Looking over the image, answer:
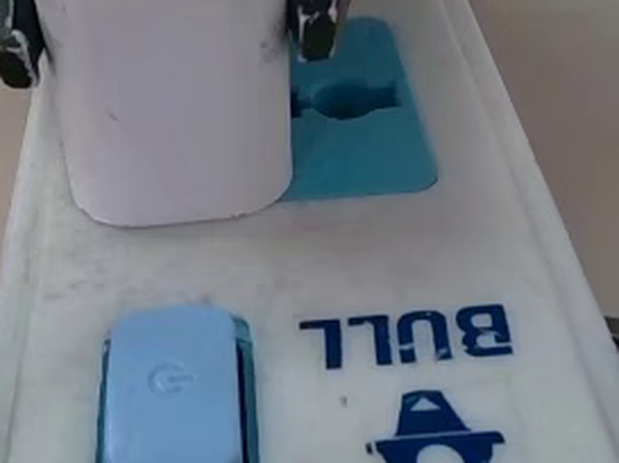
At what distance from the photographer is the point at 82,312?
0.080 m

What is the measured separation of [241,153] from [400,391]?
2.7 cm

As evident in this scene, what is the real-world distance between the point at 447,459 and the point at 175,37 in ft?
0.138

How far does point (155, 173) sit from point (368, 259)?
0.072 ft

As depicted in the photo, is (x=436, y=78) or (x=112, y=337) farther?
(x=436, y=78)

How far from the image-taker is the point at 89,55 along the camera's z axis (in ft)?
0.257

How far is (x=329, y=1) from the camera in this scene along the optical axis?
85 millimetres

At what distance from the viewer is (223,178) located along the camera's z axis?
87 mm

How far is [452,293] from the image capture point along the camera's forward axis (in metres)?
0.083

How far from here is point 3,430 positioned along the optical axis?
2.79 inches

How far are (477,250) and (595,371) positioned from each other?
1.6cm

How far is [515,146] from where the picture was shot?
0.322ft

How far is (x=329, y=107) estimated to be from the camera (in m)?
0.106

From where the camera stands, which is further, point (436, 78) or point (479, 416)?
point (436, 78)

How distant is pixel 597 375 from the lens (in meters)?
0.077

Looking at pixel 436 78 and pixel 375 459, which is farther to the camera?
pixel 436 78

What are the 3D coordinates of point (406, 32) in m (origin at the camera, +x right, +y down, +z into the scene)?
(0.012, -0.025, 0.114)

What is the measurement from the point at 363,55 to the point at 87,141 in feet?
0.129

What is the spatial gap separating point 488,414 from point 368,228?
23 millimetres

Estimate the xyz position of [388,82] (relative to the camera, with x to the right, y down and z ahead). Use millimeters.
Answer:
(9, -17, 106)

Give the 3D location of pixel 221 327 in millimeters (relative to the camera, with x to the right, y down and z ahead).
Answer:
(-8, 8, 76)
